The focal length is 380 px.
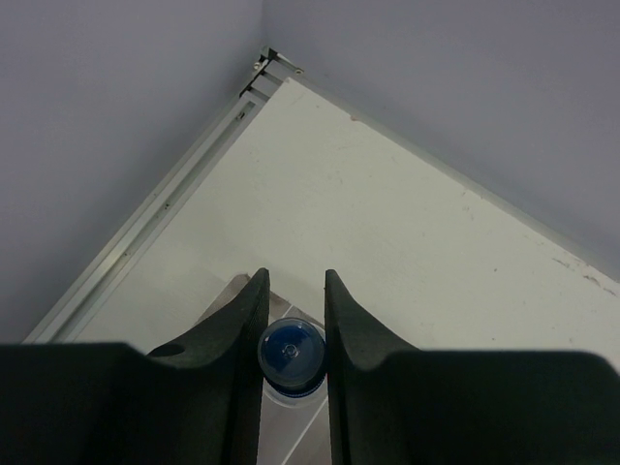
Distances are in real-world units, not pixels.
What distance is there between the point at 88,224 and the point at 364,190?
0.269 metres

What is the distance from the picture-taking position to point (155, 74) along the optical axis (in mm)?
307

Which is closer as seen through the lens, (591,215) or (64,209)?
(64,209)

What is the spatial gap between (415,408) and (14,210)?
0.992 feet

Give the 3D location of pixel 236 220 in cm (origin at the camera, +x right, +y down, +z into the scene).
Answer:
(-7.7, -1.5, 37.0)

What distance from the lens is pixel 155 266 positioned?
0.340 m

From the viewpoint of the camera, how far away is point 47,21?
0.660ft

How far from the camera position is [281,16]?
41.1 cm

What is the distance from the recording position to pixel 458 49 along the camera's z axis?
342 millimetres

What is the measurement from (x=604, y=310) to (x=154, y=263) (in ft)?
1.571

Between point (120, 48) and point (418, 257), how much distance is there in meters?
0.317

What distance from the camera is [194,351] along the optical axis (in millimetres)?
80

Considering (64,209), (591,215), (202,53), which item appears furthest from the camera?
(591,215)

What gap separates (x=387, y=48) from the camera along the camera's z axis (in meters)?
0.378

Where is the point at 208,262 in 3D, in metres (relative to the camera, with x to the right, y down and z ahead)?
(-0.100, 0.025, 0.351)

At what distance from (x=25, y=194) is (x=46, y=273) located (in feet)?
0.299

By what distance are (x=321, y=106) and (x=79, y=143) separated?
25.4 cm

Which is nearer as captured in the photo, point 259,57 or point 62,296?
point 62,296

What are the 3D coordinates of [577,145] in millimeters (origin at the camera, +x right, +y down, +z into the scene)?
(252, -86, 359)

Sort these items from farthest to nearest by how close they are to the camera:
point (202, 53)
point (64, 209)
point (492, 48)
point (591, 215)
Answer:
1. point (591, 215)
2. point (202, 53)
3. point (492, 48)
4. point (64, 209)

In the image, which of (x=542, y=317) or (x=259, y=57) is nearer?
(x=542, y=317)

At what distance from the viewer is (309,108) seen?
430 mm

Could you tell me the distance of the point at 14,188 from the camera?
24.1 centimetres
